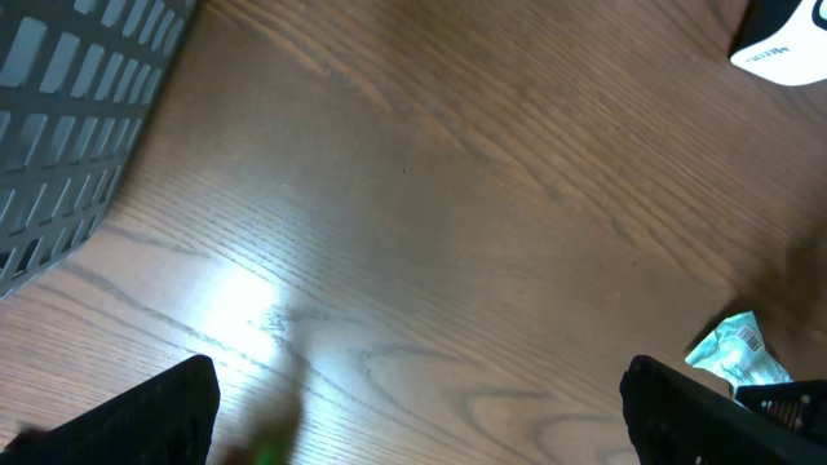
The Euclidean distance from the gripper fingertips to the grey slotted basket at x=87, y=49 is 0.214 m.
